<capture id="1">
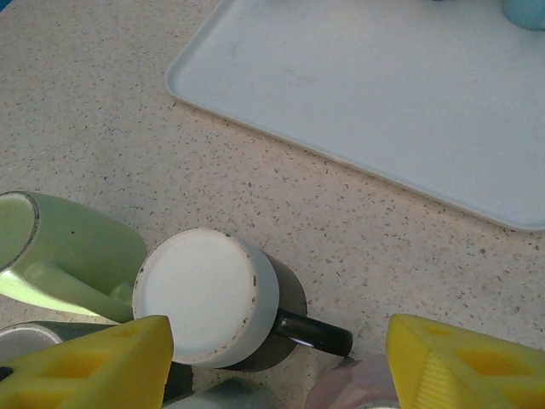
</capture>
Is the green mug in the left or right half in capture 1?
Left.
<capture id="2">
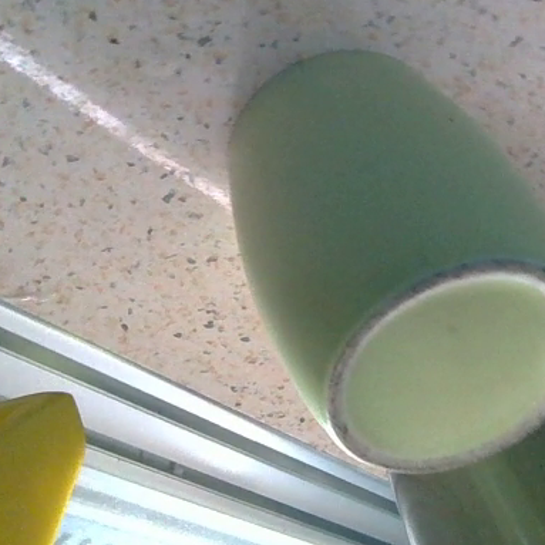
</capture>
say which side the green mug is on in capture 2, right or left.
Right.
